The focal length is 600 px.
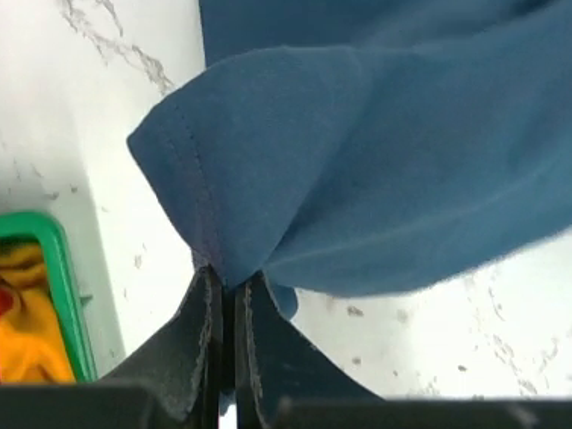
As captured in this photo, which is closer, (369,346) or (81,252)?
(81,252)

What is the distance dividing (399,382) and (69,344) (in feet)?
0.707

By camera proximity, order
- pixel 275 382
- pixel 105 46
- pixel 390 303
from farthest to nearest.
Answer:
pixel 390 303 > pixel 105 46 > pixel 275 382

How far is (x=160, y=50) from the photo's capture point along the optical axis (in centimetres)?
35.8

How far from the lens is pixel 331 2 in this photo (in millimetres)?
358

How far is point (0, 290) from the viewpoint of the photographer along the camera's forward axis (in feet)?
1.089

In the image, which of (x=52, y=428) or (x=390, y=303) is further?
(x=390, y=303)

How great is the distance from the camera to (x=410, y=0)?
1.181 ft

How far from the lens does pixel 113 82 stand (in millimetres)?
358

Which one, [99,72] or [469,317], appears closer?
[99,72]

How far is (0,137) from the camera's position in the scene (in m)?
0.355

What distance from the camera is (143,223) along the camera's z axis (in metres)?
0.372

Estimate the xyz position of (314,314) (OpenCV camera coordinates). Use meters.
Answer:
(0.018, 0.065, 0.390)

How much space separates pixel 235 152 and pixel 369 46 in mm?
226

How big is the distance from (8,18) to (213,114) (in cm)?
26.6

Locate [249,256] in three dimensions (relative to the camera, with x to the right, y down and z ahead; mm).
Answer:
(-9, 10, 139)

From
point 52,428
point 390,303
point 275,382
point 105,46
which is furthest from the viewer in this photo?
point 390,303

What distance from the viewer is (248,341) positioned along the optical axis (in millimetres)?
94

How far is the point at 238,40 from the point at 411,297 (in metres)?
0.198

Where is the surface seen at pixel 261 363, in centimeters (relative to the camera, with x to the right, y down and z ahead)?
(-0.4, 2.1, 8.5)

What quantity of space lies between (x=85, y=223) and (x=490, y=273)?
263mm

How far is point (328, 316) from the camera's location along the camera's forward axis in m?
0.391

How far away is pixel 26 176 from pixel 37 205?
19 mm
